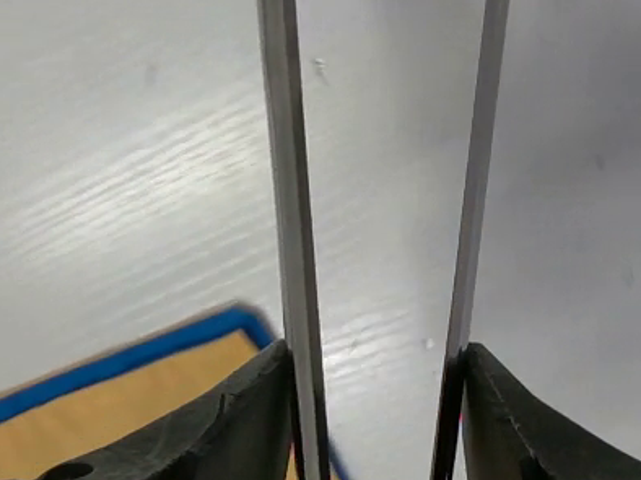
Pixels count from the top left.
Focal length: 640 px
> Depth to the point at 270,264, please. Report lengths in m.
0.219 m
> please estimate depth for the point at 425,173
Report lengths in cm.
20.0 cm
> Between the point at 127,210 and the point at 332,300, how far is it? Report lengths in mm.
75 mm
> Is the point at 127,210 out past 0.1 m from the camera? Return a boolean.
true
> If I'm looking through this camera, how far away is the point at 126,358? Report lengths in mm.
240 mm
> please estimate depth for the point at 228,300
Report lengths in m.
0.226 m
